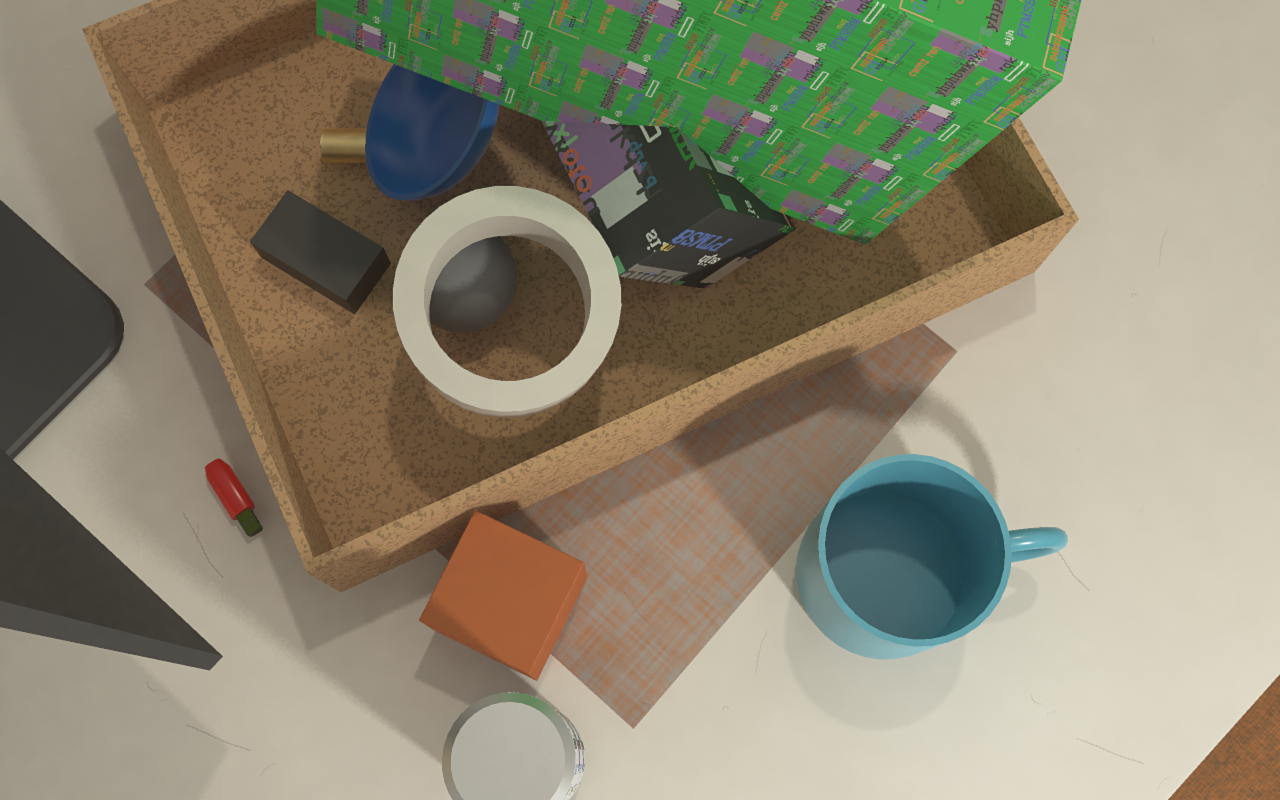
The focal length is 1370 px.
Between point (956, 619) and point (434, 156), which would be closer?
point (956, 619)

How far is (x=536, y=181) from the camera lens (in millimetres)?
743

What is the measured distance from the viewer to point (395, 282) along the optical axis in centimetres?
62.0

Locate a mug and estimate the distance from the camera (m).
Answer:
[910, 557], 0.692 m

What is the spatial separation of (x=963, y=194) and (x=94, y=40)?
455mm

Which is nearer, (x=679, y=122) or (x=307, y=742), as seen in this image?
(x=679, y=122)

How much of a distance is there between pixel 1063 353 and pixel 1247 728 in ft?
3.017

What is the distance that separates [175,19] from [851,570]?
1.454ft

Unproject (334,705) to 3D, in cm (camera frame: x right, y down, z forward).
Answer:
(-15.0, 15.0, 67.5)

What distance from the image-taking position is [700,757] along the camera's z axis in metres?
0.671

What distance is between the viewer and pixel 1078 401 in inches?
28.26

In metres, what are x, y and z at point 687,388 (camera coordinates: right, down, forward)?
(0.022, -0.005, 0.640)

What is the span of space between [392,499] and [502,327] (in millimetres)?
106

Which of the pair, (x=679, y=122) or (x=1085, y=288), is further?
(x=1085, y=288)

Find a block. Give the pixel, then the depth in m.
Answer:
(321, 252), 0.706 m

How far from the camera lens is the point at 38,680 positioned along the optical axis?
67.7 centimetres

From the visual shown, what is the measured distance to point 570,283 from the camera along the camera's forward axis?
72.9 centimetres

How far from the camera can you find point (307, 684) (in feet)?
2.224

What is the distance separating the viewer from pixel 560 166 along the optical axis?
0.745 metres
